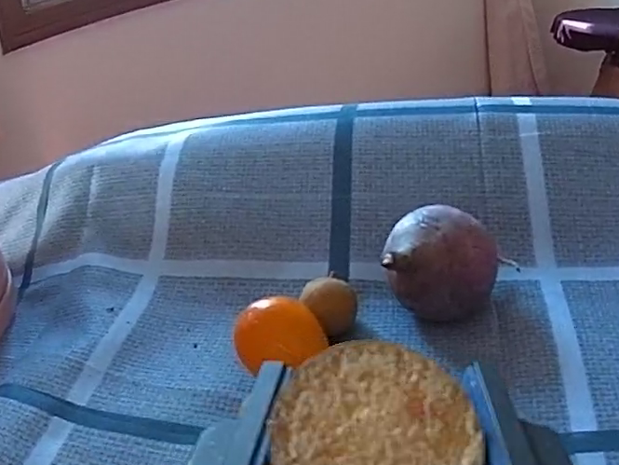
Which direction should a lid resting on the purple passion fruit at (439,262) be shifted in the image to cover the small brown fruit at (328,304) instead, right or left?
left
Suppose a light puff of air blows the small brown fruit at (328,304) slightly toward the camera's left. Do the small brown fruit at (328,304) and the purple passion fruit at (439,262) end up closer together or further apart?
further apart
